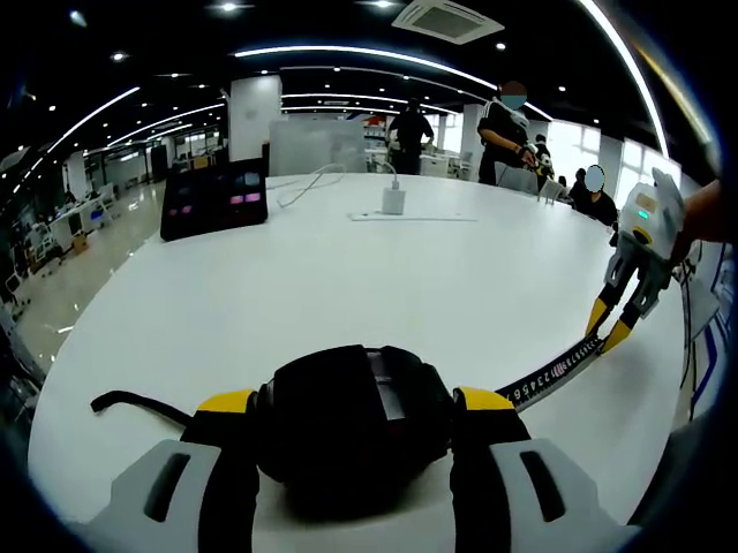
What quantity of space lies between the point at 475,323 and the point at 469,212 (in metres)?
0.457

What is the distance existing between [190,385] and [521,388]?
257 mm

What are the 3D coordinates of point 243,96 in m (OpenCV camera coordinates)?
(-2.382, -3.706, 3.402)

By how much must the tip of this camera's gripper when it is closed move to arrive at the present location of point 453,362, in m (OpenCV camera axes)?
(0.073, 0.010, 0.071)

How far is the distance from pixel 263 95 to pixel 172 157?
2.523 meters

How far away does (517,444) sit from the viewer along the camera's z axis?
53 millimetres

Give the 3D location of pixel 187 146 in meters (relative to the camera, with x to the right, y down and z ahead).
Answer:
(-3.995, -3.055, 3.851)

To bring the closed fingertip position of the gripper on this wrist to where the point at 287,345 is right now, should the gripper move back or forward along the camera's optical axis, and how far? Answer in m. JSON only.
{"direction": "forward", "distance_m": 0.079}

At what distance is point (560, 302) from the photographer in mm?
262

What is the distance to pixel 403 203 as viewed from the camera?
47.7cm

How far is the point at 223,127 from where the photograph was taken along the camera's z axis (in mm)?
3788

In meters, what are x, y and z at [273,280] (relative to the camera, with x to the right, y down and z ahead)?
(-0.105, 0.000, 0.275)

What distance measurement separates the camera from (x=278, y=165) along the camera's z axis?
0.987 meters

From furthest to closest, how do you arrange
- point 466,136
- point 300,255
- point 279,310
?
1. point 466,136
2. point 300,255
3. point 279,310

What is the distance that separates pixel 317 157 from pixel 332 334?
1.036m

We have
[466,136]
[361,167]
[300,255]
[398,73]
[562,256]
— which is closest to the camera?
[300,255]

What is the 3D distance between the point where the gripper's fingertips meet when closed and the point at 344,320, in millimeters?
113

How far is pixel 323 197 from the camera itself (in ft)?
1.993

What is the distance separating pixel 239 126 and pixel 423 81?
394.5 cm

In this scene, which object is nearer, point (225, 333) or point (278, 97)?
point (225, 333)

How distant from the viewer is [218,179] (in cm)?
39.6

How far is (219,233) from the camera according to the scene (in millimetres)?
394

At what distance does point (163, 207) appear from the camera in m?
0.355

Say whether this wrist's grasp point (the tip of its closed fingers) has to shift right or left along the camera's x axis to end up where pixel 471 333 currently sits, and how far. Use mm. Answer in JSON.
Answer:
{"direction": "right", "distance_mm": 101}

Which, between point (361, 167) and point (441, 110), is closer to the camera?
point (361, 167)

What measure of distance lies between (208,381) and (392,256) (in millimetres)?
273

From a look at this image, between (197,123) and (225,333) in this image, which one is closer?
(225,333)
